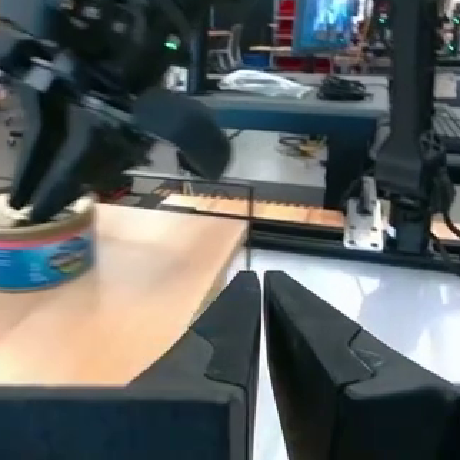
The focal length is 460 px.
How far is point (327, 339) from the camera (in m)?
0.07
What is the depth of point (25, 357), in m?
0.23
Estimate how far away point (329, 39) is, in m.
1.13
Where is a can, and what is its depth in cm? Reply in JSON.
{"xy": [26, 256], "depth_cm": 28.3}
